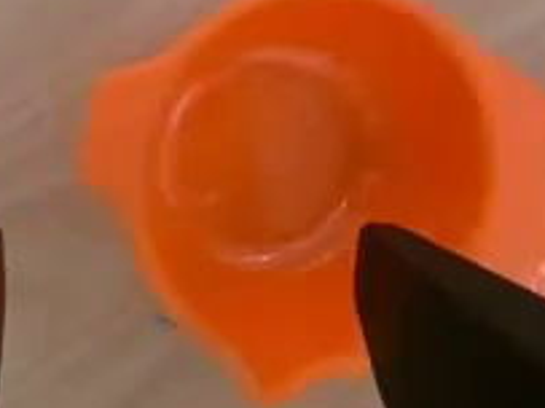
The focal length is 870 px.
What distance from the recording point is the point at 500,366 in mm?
80

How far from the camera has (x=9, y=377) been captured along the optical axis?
15.7 centimetres

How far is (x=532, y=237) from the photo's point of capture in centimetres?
16.8

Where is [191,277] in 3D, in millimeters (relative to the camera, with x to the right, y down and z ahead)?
(-15, 13, 156)

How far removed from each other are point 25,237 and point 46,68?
0.101ft

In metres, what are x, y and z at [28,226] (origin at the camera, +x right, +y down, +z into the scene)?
(-0.044, 0.004, 0.153)

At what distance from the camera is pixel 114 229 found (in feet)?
0.516

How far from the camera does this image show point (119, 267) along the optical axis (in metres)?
0.159

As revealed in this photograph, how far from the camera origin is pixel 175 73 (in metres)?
0.149

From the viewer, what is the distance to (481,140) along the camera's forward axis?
153 millimetres

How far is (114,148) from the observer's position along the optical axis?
0.150 meters

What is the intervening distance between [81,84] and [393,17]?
0.054 meters

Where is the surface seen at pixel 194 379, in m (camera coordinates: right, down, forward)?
(-0.015, 0.033, 0.166)

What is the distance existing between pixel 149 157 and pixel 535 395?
0.090 m

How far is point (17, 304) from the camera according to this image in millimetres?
155
